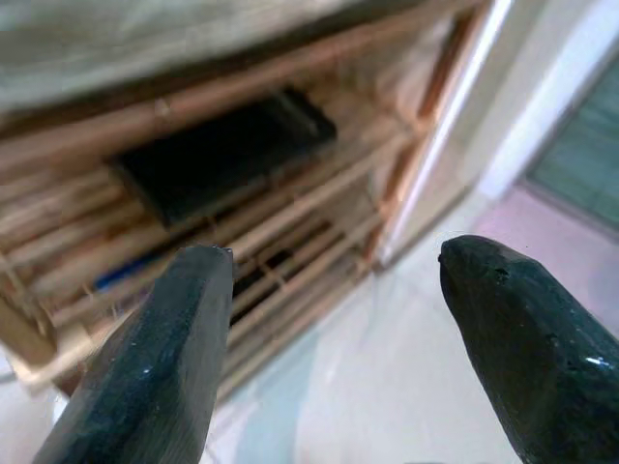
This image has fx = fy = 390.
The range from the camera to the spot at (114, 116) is 22.2cm.
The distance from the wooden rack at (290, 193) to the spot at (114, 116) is 27.9cm.
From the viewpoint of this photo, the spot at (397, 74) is 60.5cm away.
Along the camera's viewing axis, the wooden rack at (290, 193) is 48.6cm out.
